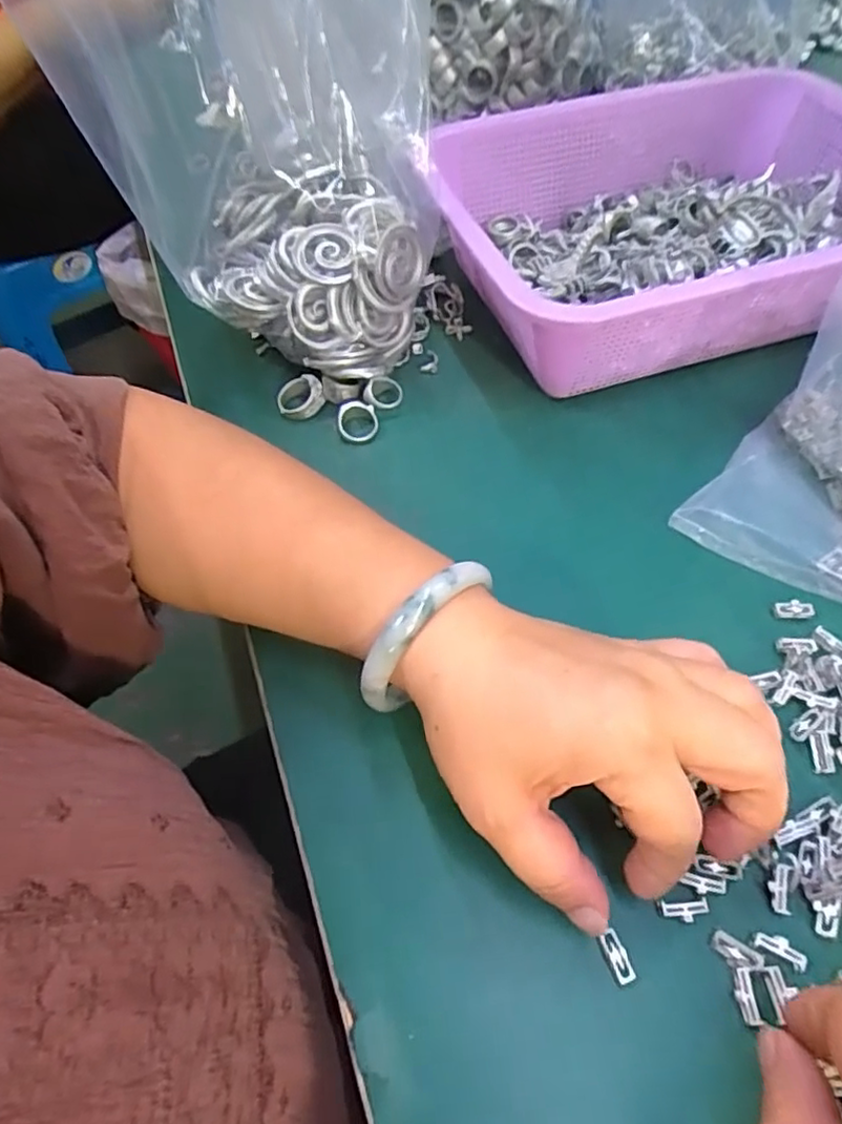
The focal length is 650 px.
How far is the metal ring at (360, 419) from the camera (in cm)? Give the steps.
Endpoints: (358, 400), (358, 444)
True size ≈ 2.6 cm
Size in the image = 444 − 400 = 44 px
Depth = focal length × true size ÷ size in the image = 650 × 2.6 ÷ 44 = 38.4 cm
